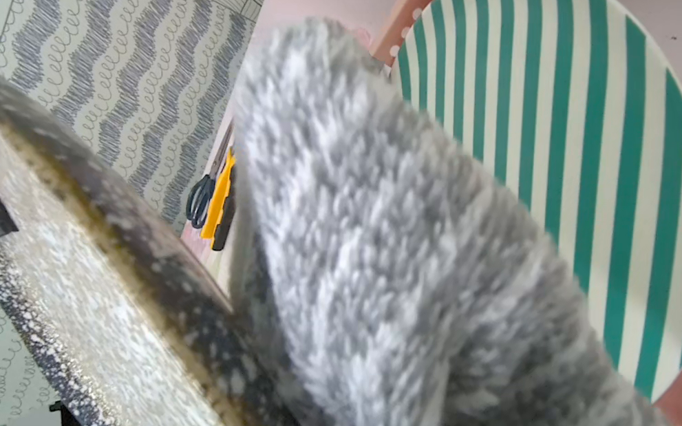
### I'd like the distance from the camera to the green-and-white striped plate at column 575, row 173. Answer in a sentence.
Measured from the camera, the green-and-white striped plate at column 575, row 173 is 0.217 m away.

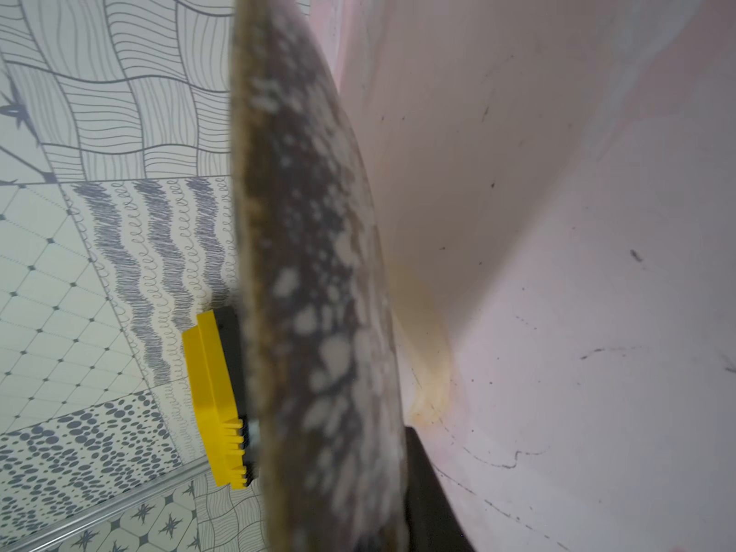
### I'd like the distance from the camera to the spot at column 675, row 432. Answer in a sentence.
Measured from the camera, the spot at column 675, row 432 is 0.122 m away.

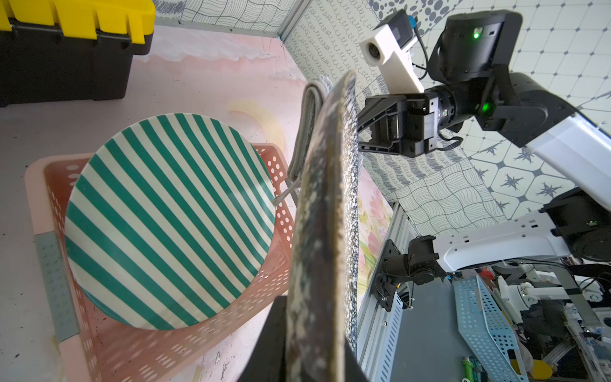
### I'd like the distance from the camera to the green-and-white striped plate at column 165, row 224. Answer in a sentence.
Measured from the camera, the green-and-white striped plate at column 165, row 224 is 0.256 m away.

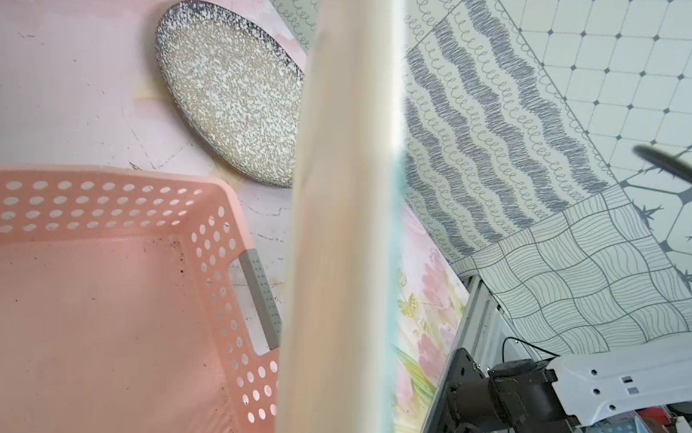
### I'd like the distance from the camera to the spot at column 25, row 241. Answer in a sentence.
Measured from the camera, the spot at column 25, row 241 is 0.272 m away.

